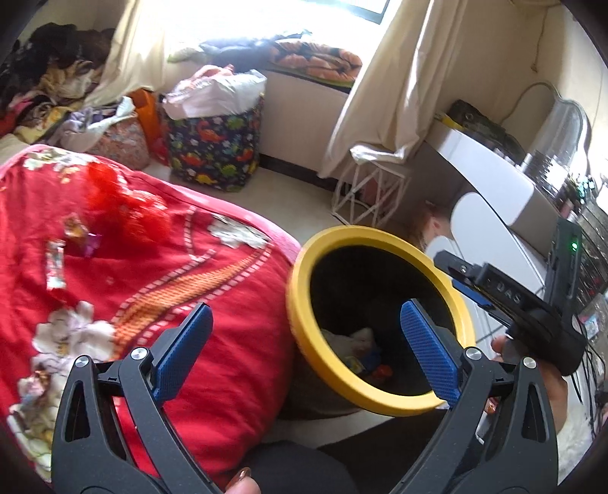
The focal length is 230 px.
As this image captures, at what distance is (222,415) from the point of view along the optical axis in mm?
140

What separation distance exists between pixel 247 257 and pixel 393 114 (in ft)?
3.627

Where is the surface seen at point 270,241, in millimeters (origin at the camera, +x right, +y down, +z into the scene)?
(-43, 0, 299)

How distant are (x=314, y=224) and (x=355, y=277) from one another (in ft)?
2.789

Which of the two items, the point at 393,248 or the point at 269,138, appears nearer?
the point at 393,248

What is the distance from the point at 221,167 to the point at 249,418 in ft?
3.594

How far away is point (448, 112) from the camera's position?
1.002 metres

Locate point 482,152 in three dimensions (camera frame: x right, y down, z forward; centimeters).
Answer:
(60.2, -30.2, 57.4)

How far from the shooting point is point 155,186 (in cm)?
26.9

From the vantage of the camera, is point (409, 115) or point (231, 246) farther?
point (409, 115)

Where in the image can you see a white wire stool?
(370, 194)

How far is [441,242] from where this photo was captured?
72.7cm

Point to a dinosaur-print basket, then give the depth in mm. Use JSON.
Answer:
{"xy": [214, 152], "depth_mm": 986}

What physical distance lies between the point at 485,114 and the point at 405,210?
0.874m

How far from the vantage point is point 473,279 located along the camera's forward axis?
0.147 metres

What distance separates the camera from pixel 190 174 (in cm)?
107.5

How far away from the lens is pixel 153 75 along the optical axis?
3.239 ft

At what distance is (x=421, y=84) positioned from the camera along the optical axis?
0.797m

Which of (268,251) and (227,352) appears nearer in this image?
(227,352)

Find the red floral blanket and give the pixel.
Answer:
(190,304)
